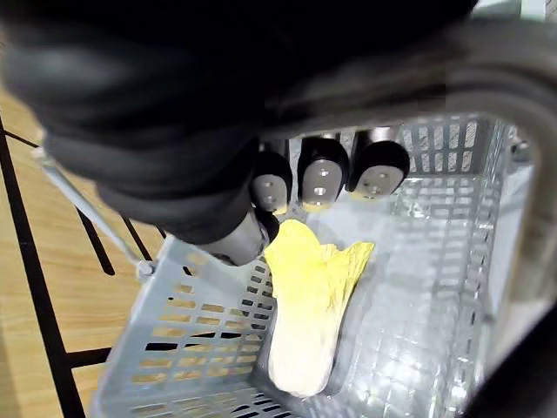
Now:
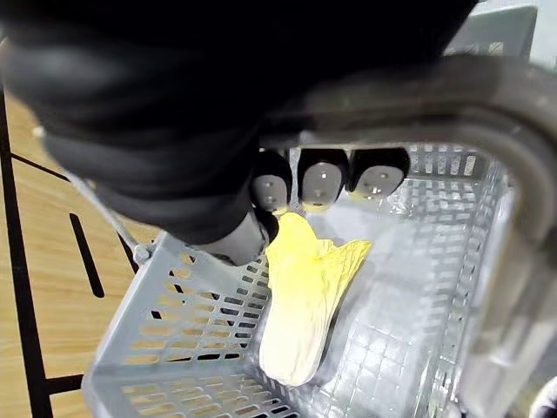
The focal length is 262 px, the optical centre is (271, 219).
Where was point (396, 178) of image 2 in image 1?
on the gripper
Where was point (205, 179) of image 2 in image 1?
on the gripper
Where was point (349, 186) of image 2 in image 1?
on the gripper
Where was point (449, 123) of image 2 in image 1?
on the gripper
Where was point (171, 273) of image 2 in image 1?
hidden
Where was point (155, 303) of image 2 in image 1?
[193, 261]
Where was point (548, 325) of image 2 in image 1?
out of view
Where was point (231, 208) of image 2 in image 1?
on the gripper
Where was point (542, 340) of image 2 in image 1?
out of view
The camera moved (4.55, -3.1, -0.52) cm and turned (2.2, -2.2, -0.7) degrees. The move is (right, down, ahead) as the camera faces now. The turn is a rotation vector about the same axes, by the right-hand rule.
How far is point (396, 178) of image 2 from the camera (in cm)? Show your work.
Same point in image 1: it moves with the camera, so can't triangulate
Depth by eye: about 9.4 cm
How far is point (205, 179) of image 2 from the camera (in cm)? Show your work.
Same point in image 1: it moves with the camera, so can't triangulate
Depth by eye: about 6.5 cm
